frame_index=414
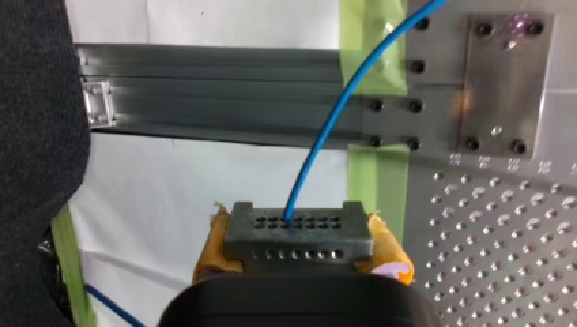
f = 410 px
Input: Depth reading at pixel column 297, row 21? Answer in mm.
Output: About 332 mm from the camera.
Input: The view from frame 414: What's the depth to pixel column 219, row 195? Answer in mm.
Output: Pixel column 219, row 195 sits about 422 mm away.
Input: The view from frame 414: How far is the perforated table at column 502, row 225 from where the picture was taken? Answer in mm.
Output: Estimated at 317 mm.
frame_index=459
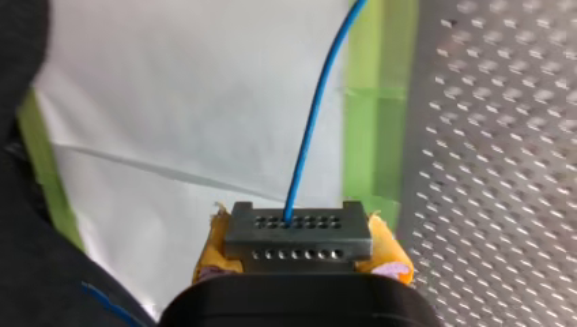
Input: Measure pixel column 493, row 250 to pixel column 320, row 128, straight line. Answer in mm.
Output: Somewhere around 180 mm.
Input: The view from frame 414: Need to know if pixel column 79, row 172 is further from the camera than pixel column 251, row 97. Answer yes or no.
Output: Yes
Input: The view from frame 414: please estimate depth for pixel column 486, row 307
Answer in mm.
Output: Around 343 mm.
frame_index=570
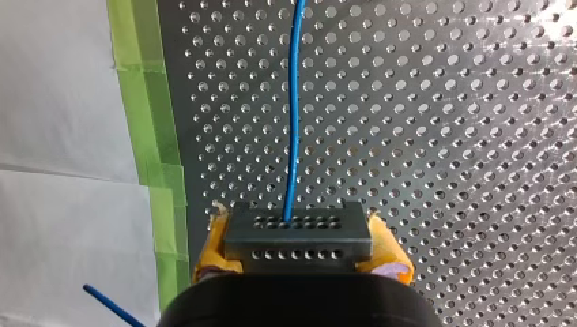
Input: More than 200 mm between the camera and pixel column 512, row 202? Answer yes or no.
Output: Yes
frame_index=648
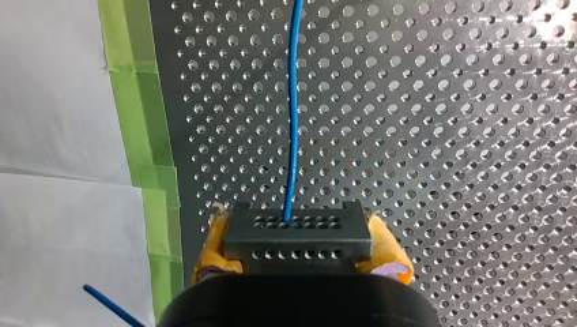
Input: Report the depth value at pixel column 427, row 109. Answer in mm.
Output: It's about 353 mm away.
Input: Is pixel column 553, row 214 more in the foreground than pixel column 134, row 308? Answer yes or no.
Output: Yes
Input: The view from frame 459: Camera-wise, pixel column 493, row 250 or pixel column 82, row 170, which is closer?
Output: Pixel column 493, row 250 sits closer.
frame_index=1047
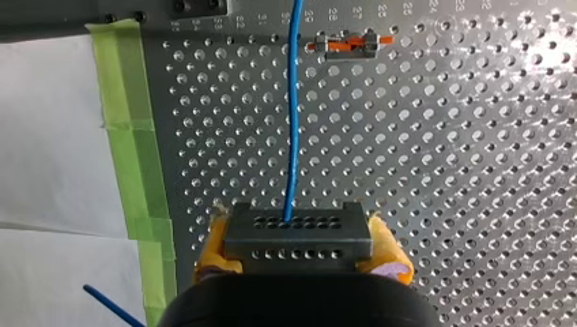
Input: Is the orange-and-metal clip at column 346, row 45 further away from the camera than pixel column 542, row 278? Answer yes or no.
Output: No
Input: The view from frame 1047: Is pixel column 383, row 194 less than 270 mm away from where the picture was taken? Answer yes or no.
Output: No
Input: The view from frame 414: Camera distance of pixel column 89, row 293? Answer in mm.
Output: Its depth is about 573 mm.
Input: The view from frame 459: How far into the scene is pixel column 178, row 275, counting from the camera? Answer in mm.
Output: Depth: 540 mm.
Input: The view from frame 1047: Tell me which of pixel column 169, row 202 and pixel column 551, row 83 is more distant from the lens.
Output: Probably pixel column 169, row 202.
